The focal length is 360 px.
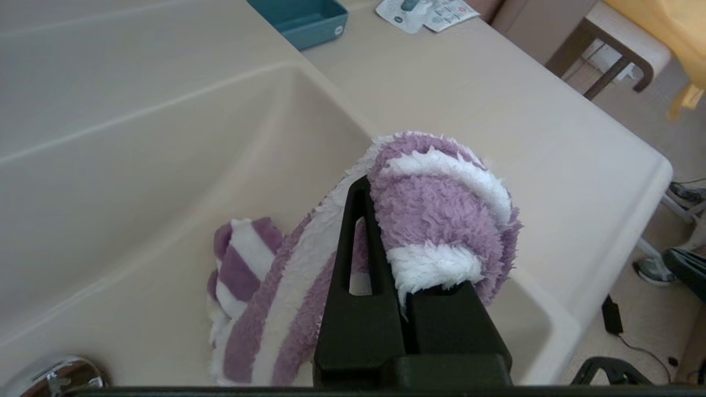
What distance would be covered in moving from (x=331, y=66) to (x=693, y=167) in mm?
2289

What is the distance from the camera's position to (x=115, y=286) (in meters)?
0.322

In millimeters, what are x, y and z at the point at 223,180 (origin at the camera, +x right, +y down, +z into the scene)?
(-127, -23, 358)

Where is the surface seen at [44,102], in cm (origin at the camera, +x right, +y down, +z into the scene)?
(-22.6, -7.5, 26.4)

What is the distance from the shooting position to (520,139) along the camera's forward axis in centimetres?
44.7

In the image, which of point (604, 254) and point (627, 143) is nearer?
point (604, 254)

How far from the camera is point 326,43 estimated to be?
462 millimetres

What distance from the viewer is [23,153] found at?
0.242 meters

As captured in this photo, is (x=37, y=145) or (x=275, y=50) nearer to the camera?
(x=37, y=145)

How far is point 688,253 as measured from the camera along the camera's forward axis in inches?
57.63

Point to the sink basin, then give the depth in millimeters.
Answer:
(138, 165), 298 millimeters

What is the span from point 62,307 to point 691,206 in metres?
2.416

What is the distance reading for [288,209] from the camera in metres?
0.363

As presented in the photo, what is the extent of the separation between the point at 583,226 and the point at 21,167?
1.657 ft

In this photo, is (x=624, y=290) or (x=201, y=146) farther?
(x=624, y=290)

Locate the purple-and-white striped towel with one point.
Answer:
(442, 210)

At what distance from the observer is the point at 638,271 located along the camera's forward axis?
5.051 ft

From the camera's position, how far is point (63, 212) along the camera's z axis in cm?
27.7

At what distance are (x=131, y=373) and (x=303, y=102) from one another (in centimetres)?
27.6
